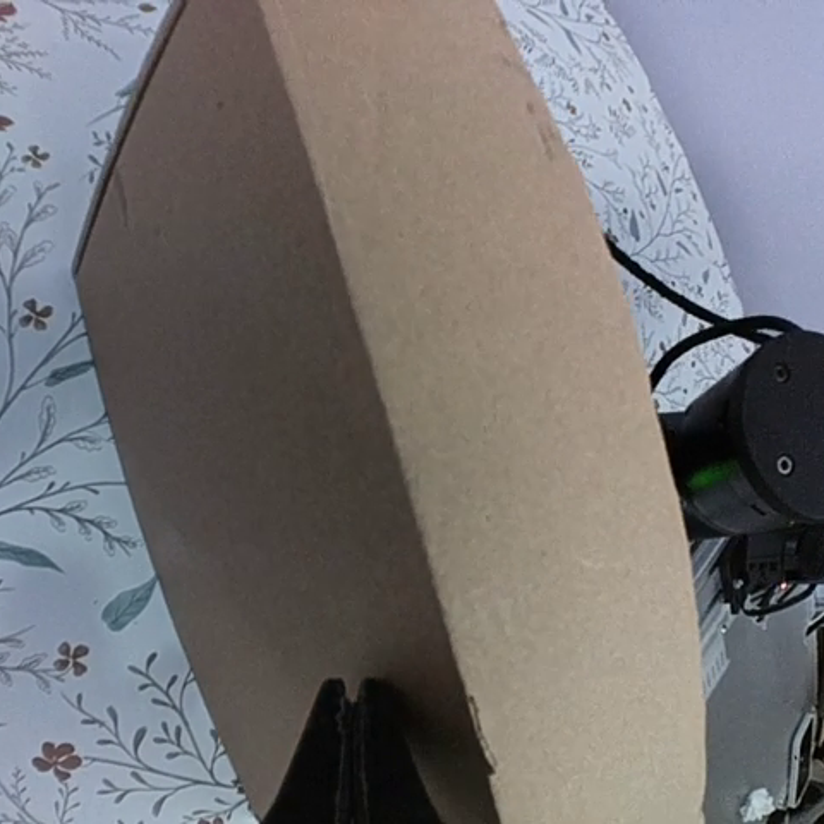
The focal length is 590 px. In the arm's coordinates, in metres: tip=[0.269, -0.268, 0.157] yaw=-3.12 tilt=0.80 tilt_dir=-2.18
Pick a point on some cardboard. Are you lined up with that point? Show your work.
Cardboard: at (368, 359)
Where the gripper would land, going straight down: (351, 707)
Gap right in the picture ≈ -0.014 m (measured parallel to the ground, though from here the point appears right of the landing spot)
Gap up in the picture ≈ 0.053 m
Picture right, in the arm's axes = (cos(yaw), sin(yaw)) = (cos(-3.12), sin(-3.12)) = (-1.000, -0.022)
Picture up, in the arm's axes = (-sin(yaw), cos(yaw)) = (0.022, -1.000)
Move = gap right * picture right + gap up * picture up = -0.014 * (-1.000, -0.022) + 0.053 * (0.022, -1.000) = (0.015, -0.053) m
New position = tip + move = (0.269, -0.268) + (0.015, -0.053) = (0.284, -0.321) m
Distance to move = sqrt(0.015^2 + (-0.053)^2) = 0.055 m
Lined up (within 0.02 m)? 0.055 >= 0.02, so no
